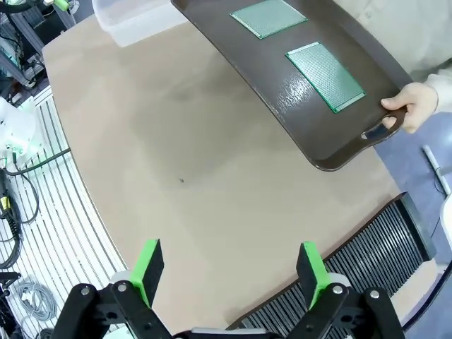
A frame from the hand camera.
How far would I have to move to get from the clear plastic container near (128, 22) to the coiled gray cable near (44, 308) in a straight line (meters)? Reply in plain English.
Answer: The clear plastic container near (128, 22) and the coiled gray cable near (44, 308) sit about 0.803 m from each other.
